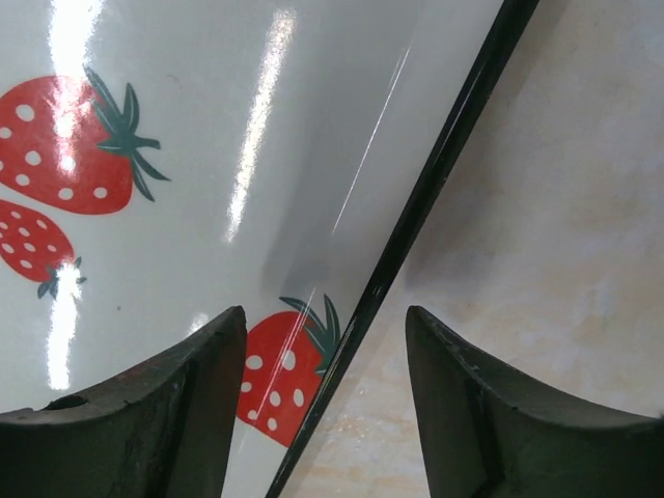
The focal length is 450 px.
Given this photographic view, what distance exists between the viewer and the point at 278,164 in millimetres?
141

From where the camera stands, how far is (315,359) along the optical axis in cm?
17.0

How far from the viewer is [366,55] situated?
12.3 centimetres

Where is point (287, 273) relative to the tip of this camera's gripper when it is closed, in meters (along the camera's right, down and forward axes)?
(-0.014, -0.013, 0.010)

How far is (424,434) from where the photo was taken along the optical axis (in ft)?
0.387

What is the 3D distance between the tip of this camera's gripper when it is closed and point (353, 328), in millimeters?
18

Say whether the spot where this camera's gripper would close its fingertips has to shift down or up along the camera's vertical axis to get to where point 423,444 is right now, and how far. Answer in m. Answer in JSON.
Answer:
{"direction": "down", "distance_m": 0.032}

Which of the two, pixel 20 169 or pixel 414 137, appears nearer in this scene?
pixel 414 137

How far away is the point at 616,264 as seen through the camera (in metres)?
0.145

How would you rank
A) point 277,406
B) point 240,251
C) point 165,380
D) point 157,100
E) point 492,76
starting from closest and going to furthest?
point 165,380 → point 492,76 → point 157,100 → point 240,251 → point 277,406

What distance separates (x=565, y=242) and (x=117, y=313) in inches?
6.59

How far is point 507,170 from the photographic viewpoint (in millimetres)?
136

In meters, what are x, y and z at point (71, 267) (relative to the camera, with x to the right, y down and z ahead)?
(-0.099, 0.007, 0.171)

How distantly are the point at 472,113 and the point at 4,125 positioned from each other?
147mm

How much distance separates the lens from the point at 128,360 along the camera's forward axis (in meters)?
0.190

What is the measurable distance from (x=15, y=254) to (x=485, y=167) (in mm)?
174

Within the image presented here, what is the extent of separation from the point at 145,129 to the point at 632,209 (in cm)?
15.3

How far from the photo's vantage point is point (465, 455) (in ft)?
0.274

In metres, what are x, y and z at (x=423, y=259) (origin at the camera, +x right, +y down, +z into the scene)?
(0.032, 0.004, 0.154)

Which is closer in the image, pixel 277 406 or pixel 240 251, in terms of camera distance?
pixel 240 251

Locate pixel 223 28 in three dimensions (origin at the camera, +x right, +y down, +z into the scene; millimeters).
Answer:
(-30, -61, 124)

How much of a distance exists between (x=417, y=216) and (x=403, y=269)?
0.075ft

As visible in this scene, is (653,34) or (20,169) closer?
(653,34)

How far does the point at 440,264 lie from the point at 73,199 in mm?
129

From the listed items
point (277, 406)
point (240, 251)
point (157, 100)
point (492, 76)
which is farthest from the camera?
point (277, 406)

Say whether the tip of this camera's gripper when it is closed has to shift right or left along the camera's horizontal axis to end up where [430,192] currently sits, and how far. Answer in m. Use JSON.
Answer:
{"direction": "right", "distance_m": 0.032}

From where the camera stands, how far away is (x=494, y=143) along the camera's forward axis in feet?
0.435
